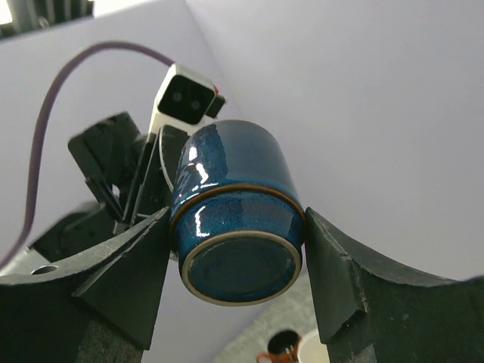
how far left or right do the fingers have to go to be in line with the dark blue cup Answer: Right 0.002 metres
